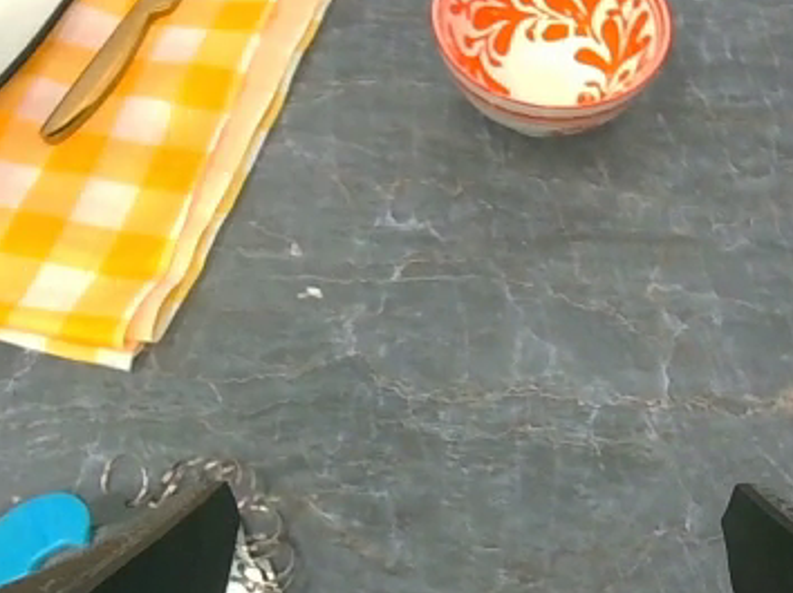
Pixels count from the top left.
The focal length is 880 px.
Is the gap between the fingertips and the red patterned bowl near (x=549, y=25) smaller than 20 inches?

yes

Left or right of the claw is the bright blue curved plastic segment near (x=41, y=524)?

From what I can see, left.

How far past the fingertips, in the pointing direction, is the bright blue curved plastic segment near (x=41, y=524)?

Roughly 10.8 centimeters ahead of the tips.

